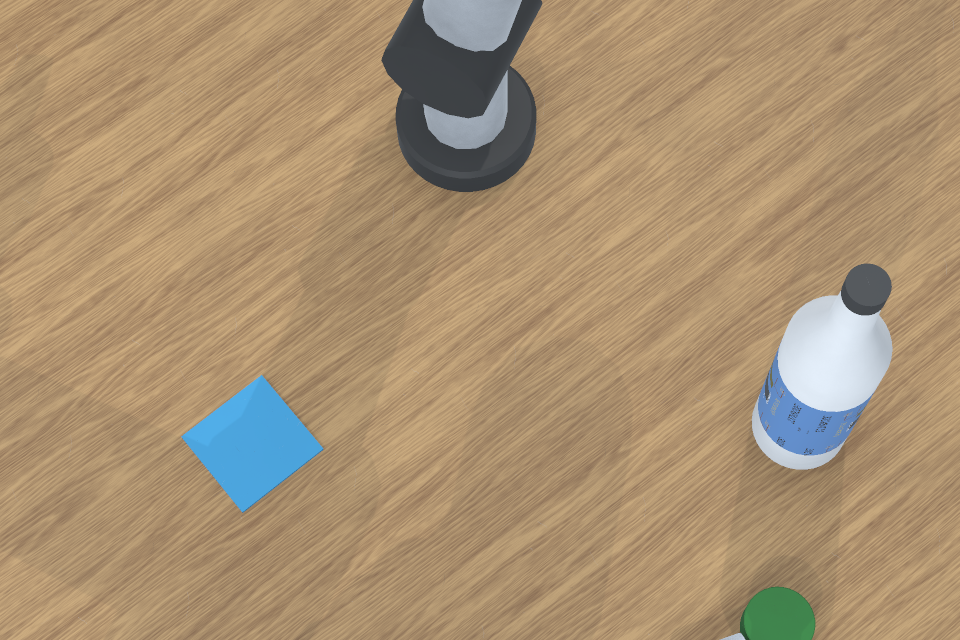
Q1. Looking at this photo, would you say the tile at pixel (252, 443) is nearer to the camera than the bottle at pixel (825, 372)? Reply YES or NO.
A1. NO

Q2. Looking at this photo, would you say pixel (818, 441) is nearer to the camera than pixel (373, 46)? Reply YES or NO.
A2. YES

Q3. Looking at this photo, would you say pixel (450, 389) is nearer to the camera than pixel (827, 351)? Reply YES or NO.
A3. NO

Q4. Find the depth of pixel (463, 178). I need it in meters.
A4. 1.52 meters

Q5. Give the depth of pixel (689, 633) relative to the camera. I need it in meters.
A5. 1.41 meters

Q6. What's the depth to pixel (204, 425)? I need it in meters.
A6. 1.48 meters

